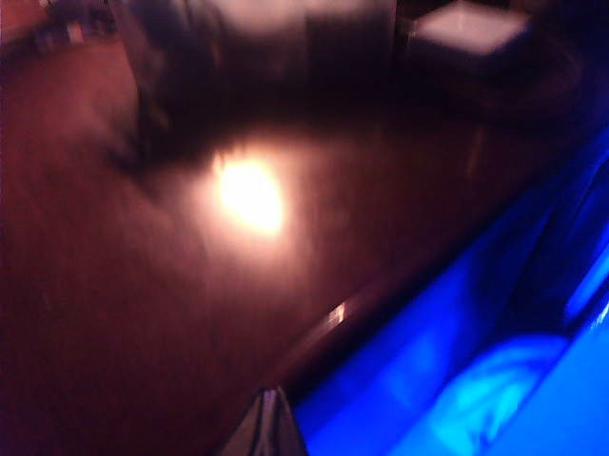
In the real scene, the surface at <584, 117> and the pale block located at <471, 28> are separated by 12.3cm, point to point.
Relative to the camera, the pale block located at <471, 28> sits at a depth of 37.2cm.
The surface at <73, 195> is at a depth of 26.9cm.
Of the surface at <354, 74> and the surface at <539, 146>, the more distant from the viewpoint is the surface at <354, 74>.
The distance from the camera to the surface at <303, 180> is 27.4cm.
The surface at <584, 117> sits 31.5cm from the camera.
